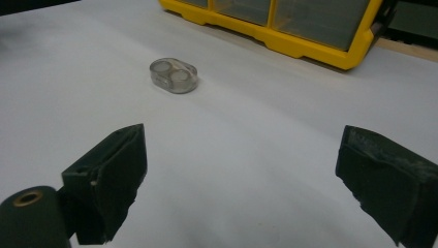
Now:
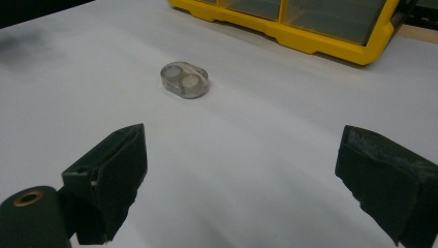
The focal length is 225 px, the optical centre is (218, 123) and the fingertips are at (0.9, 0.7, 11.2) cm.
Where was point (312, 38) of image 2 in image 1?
[299, 43]
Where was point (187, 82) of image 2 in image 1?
[177, 77]
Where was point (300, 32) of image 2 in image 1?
[287, 37]
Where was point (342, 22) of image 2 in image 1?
[326, 28]
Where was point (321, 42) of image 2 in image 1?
[307, 47]
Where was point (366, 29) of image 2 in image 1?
[348, 37]
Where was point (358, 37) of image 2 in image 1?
[341, 44]
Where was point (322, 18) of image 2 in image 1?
[308, 24]
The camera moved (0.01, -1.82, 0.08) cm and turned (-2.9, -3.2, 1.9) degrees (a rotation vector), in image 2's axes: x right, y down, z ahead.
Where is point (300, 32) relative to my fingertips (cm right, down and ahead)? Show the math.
Same point in image 1: (287, 37)
Lens distortion: small
Without the rotation = (287, 37) rotated by (2.9, 3.2, -1.9) degrees = (299, 19)
Disparity in y = 19 - 32 = -13 px
Pixels from centre = 19 - 123 = -104 px
Depth = (focal length * move down - pixels from centre * move ahead) / disparity = (225 * (-1.82) - (-104) * 0.08) / (-13) = (-409.5 - (-8.32)) / (-13) = -401.18 / (-13) = 30.9 cm
Right of the camera = (x - centre x) * depth / focal length = (300 - 218) * 30.9 / 225 = 11.3 cm
Down from the camera = (y - centre y) * depth / focal length = (32 - 123) * 30.9 / 225 = -12.5 cm
Offset = (right, down, depth) - fingertips = (11.3, -12.5, 30.9) - (0.9, 0.7, 11.2) = (10.4, -13.2, 19.7) cm
If I closed now, would that point be between the fingertips? no
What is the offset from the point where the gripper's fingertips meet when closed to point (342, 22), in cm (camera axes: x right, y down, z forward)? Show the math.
Same point in image 1: (326, 28)
Lens distortion: small
Without the rotation = (326, 28) rotated by (2.9, 3.2, -1.9) degrees = (341, 7)
Disparity in y = 7 - 22 = -15 px
Pixels from centre = 7 - 123 = -116 px
Depth = (focal length * move down - pixels from centre * move ahead) / disparity = (225 * (-1.82) - (-116) * 0.08) / (-15) = (-409.5 - (-9.28)) / (-15) = -400.22 / (-15) = 26.7 cm
Right of the camera: about 14.8 cm
Down from the camera: about -12.2 cm
Offset = (right, down, depth) - fingertips = (14.8, -12.2, 26.7) - (0.9, 0.7, 11.2) = (13.9, -12.9, 15.5) cm
If I closed now, would that point be between the fingertips? no
